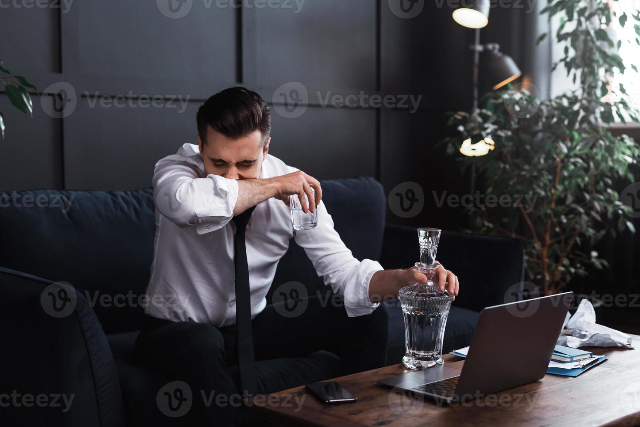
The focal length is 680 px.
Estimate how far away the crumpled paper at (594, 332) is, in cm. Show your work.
Edges: (557, 341), (632, 341)
Real size ≈ 18.5 cm
Size in the image = 632 − 557 = 75 px
Distance from the camera = focal length × real size ÷ size in the image = 680 × 18.5 ÷ 75 = 167.7 cm
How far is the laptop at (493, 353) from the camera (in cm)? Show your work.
Edges: (378, 382), (560, 330)
Real size ≈ 35.5 cm
Size in the image = √((560 − 378)² + (382 − 330)²) = 189 px
Distance from the camera = focal length × real size ÷ size in the image = 680 × 35.5 ÷ 189 = 127.7 cm
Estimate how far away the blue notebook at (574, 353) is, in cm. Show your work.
Edges: (553, 349), (592, 356)
Real size ≈ 8.7 cm
Size in the image = √((592 − 553)² + (356 − 349)²) = 40 px
Distance from the camera = focal length × real size ÷ size in the image = 680 × 8.7 ÷ 40 = 147.9 cm
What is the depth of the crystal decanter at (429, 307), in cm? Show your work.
Edges: (422, 227), (430, 367)
Real size ≈ 29.8 cm
Size in the image = √((430 − 422)² + (367 − 227)²) = 140 px
Distance from the camera = focal length × real size ÷ size in the image = 680 × 29.8 ÷ 140 = 144.7 cm
